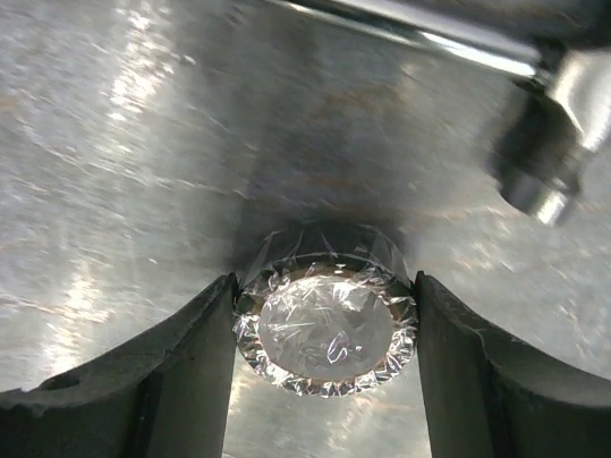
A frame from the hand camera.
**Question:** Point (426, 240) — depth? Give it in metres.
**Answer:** approximately 0.151 m

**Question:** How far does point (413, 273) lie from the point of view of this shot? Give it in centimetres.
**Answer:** approximately 15.8 cm

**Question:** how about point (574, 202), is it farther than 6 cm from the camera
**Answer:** yes

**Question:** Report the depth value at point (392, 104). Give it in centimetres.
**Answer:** approximately 12.6 cm

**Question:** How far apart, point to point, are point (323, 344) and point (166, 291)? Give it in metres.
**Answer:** approximately 0.054 m

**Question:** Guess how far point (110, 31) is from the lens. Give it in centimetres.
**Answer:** approximately 11.4 cm

